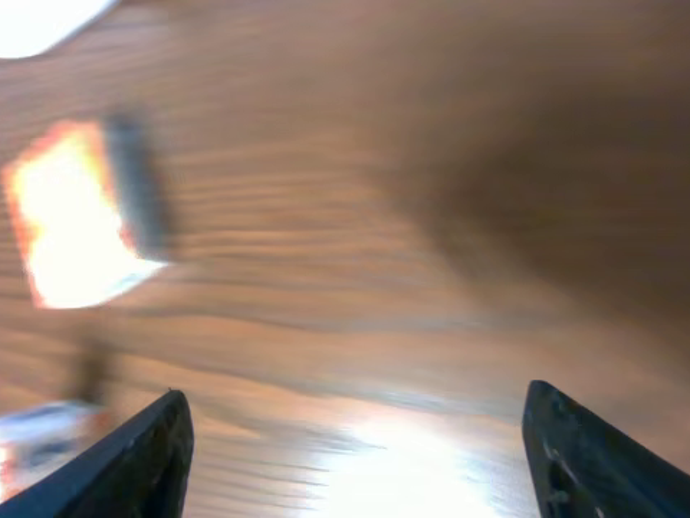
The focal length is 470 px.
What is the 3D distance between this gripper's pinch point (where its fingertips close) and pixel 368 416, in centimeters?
9.0

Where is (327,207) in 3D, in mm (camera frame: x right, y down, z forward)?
(-7, -21, 193)

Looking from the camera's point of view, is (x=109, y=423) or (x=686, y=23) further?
(x=109, y=423)

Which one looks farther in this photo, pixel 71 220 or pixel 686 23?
pixel 71 220

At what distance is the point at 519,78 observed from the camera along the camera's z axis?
167 mm

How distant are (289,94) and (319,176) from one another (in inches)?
1.60

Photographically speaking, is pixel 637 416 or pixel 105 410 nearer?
pixel 637 416

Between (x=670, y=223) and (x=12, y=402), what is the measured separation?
12.71 inches

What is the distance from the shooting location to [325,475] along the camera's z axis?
7.31 inches

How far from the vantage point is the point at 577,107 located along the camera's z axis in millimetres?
160

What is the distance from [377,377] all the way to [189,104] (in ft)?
0.509

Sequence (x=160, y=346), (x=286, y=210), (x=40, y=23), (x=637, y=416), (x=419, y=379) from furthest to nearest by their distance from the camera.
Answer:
(x=40, y=23)
(x=160, y=346)
(x=286, y=210)
(x=419, y=379)
(x=637, y=416)

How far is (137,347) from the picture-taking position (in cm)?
22.6

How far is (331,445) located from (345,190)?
102 mm

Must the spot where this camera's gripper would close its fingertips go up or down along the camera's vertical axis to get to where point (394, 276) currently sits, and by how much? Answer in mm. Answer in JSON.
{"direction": "up", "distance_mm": 27}

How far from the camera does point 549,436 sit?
82 millimetres

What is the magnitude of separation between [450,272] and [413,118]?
0.202 feet

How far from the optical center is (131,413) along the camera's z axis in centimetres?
22.5

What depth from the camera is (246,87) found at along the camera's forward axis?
0.212 metres

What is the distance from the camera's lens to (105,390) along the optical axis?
0.763 feet

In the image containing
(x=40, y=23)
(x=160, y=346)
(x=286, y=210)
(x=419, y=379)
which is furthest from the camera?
(x=40, y=23)

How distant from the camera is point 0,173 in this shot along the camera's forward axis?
275 millimetres

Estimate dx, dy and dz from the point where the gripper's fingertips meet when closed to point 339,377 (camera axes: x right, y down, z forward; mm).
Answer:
(-2, 13, 91)

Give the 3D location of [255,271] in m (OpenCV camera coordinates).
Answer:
(-0.039, 0.005, 0.204)

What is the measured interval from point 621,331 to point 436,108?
0.335ft

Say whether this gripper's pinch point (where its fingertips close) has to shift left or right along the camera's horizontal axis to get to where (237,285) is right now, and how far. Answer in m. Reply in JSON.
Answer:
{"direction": "left", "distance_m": 0.048}

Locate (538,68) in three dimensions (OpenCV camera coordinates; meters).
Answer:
(0.069, -0.068, 0.165)
